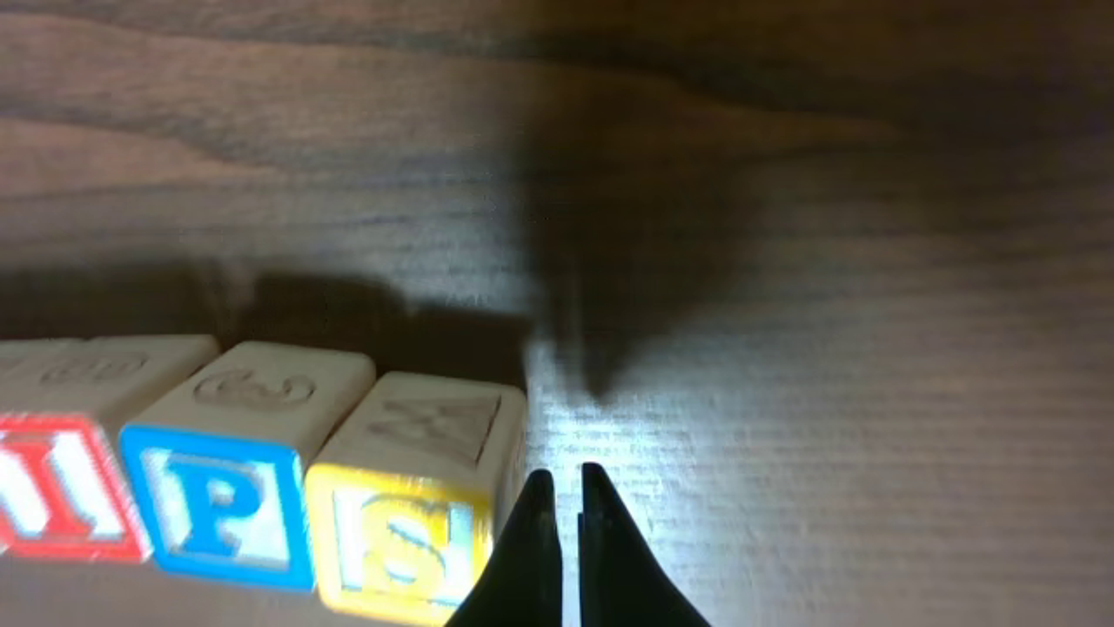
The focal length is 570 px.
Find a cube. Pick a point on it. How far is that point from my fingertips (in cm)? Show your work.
Where the fingertips would meet: at (550, 518), depth ≈ 9.5 cm
Cube: at (218, 444), depth ≈ 8.5 cm
Ahead = object depth − fingertip depth = 8.5 − 9.5 = -1.0 cm
Right of the fingertips ≈ -5.0 cm
Down from the fingertips ≈ -1.5 cm
Straight-line distance = √(ahead² + right² + down²) = √((-1.0)² + (-5.0)² + (-1.5)²) = 5.3 cm
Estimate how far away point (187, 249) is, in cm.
10.8
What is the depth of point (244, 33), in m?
0.092
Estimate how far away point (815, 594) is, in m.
0.120
